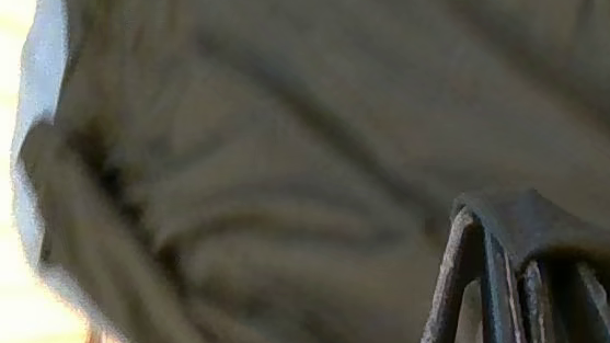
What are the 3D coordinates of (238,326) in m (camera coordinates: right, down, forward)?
(-0.035, 0.085, 0.392)

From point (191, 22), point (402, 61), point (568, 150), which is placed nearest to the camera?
point (568, 150)

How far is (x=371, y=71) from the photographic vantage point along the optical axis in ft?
1.119

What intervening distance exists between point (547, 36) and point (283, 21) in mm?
154

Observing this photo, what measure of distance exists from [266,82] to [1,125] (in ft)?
3.709

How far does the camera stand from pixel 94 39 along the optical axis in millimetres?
506

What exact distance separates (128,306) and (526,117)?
0.923ft

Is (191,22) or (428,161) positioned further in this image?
(191,22)

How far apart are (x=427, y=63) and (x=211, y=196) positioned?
0.540ft

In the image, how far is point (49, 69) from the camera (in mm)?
587

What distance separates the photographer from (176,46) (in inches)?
17.85

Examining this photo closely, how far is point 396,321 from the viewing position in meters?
0.321

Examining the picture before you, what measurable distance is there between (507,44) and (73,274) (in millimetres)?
326

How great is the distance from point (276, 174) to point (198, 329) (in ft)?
0.347

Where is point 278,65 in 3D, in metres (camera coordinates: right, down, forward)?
(-0.012, -0.056, 0.389)

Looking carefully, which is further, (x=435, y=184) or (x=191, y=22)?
(x=191, y=22)

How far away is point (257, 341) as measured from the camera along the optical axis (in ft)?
1.246

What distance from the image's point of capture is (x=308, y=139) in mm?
370

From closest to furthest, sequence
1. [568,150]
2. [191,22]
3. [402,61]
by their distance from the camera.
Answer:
[568,150], [402,61], [191,22]

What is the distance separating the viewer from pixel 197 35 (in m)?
0.439

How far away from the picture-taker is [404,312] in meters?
0.318

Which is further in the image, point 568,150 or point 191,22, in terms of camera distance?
point 191,22

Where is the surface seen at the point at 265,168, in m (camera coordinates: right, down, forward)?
(-0.019, -0.001, 0.393)
